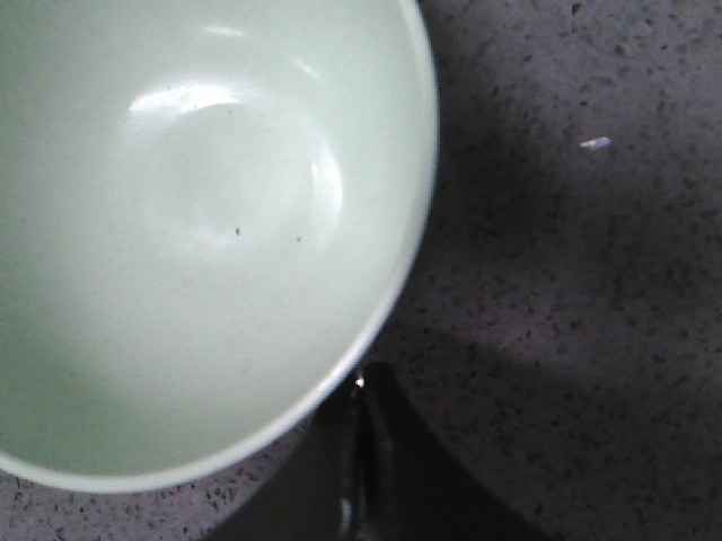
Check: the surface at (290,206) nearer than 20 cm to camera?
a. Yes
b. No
a
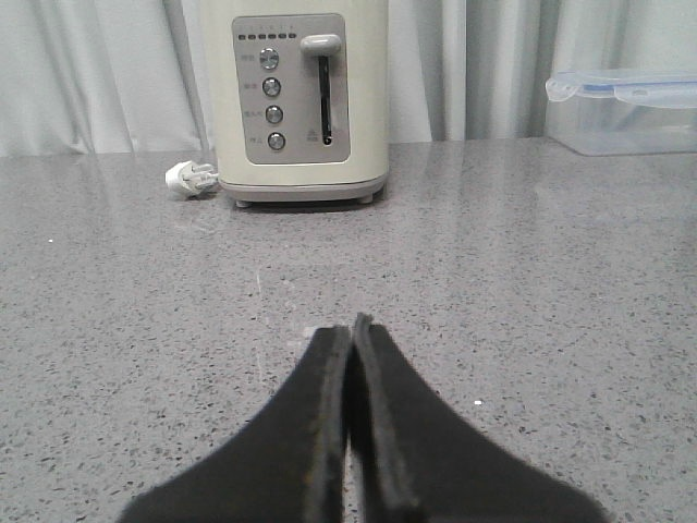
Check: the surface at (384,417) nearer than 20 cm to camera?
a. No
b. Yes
b
